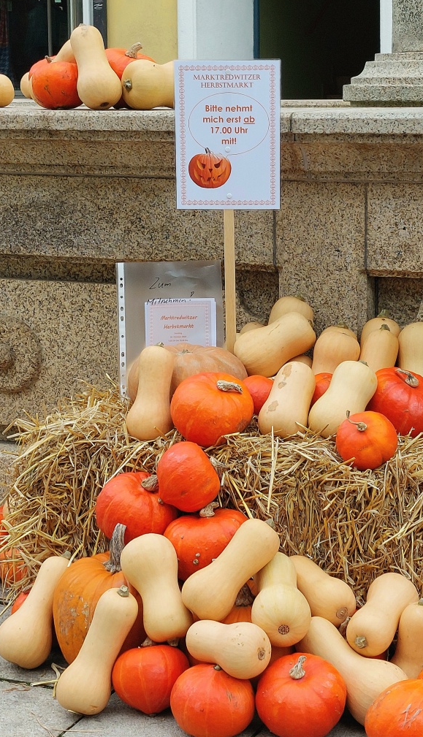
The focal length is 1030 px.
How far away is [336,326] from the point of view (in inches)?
135

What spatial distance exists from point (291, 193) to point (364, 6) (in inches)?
434

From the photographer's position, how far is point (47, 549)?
10.5 ft

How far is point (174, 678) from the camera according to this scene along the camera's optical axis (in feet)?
8.59

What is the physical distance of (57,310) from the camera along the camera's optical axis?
392 centimetres

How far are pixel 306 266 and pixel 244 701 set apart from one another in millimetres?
1564

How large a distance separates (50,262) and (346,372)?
1.44 m

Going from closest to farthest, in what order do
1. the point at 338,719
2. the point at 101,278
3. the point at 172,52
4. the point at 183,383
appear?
the point at 338,719 < the point at 183,383 < the point at 101,278 < the point at 172,52

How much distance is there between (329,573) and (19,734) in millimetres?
928

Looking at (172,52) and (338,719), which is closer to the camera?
(338,719)

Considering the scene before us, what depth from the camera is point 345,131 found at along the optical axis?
318 centimetres

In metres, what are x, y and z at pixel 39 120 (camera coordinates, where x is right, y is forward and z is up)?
(-0.59, 3.55, 0.86)

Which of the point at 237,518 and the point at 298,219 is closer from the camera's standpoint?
the point at 237,518

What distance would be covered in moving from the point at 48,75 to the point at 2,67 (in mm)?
7541

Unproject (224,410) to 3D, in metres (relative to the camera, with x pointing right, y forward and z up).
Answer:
(0.04, 2.92, -0.12)

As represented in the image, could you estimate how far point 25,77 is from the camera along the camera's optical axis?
415 centimetres

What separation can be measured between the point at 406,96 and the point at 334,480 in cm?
161

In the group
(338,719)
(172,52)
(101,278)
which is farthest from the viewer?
(172,52)

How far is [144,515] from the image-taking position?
9.38 ft

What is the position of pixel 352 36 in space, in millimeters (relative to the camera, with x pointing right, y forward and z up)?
(1891, 13640, 4457)

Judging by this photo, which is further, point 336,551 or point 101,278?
point 101,278

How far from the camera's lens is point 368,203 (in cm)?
339

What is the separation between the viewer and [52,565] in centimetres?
299
